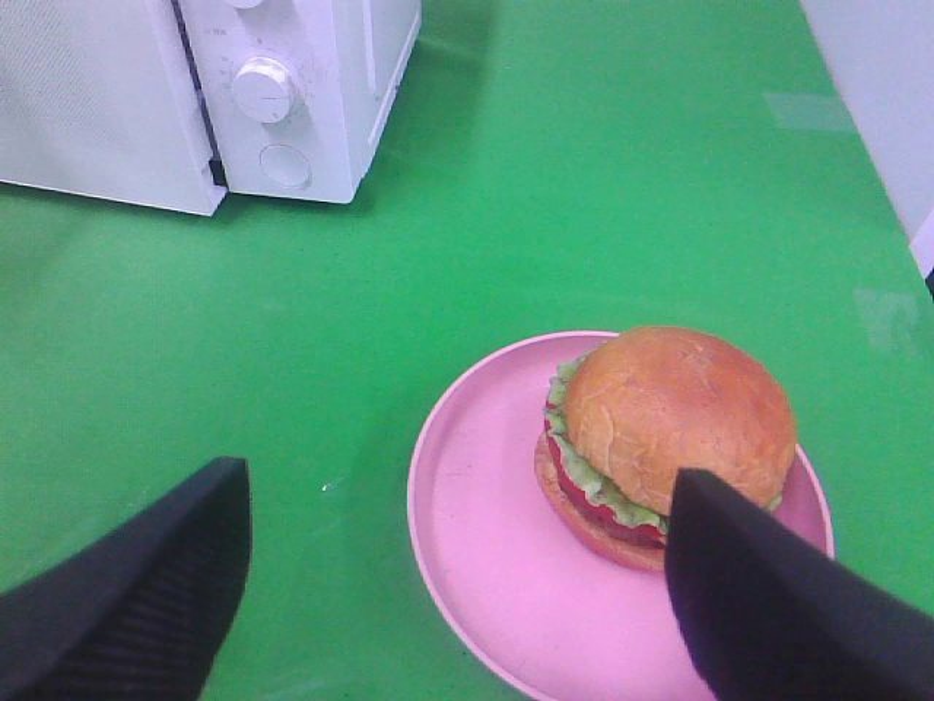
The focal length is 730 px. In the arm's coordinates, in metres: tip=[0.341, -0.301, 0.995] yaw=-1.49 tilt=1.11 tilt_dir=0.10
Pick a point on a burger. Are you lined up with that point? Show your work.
Burger: at (670, 431)
Spot straight below the gripper: below the picture
Gap right in the picture: about 0.087 m
Gap up in the picture: about 0.118 m
Picture right, in the arm's axes = (cos(yaw), sin(yaw)) = (cos(-1.49), sin(-1.49)) = (0.081, -0.997)
Picture up, in the arm's axes = (-sin(yaw), cos(yaw)) = (0.997, 0.081)
Move = gap right * picture right + gap up * picture up = 0.087 * (0.081, -0.997) + 0.118 * (0.997, 0.081) = (0.125, -0.077) m
New position = tip + move = (0.341, -0.301) + (0.125, -0.077) = (0.466, -0.378) m
Distance to move = sqrt(0.125^2 + (-0.077)^2) = 0.147 m
Lined up (within 0.02 m)? 0.147 >= 0.02, so no
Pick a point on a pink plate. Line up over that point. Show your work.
Pink plate: at (482, 525)
Spot straight below the gripper: below the picture
Gap right in the picture: about 0.006 m
Gap up in the picture: about 0.122 m
Picture right, in the arm's axes = (cos(yaw), sin(yaw)) = (cos(-1.49), sin(-1.49)) = (0.081, -0.997)
Picture up, in the arm's axes = (-sin(yaw), cos(yaw)) = (0.997, 0.081)
Move = gap right * picture right + gap up * picture up = 0.006 * (0.081, -0.997) + 0.122 * (0.997, 0.081) = (0.122, 0.004) m
New position = tip + move = (0.341, -0.301) + (0.122, 0.004) = (0.463, -0.297) m
Distance to move = sqrt(0.122^2 + 0.004^2) = 0.122 m
Lined up already (within 0.02 m)? 0.122 >= 0.02, so no
